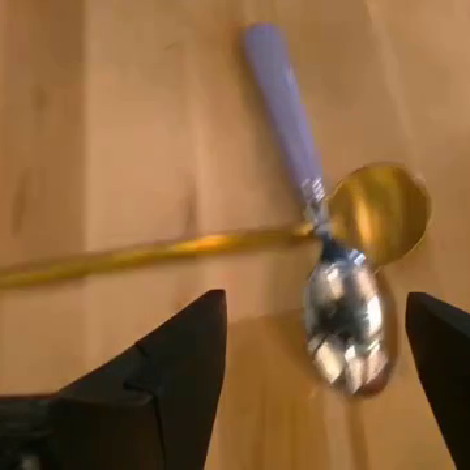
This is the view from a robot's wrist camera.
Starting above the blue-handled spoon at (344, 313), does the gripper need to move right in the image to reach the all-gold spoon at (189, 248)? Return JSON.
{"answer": "no"}

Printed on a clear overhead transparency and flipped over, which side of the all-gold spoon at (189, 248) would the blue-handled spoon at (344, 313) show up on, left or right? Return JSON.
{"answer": "left"}

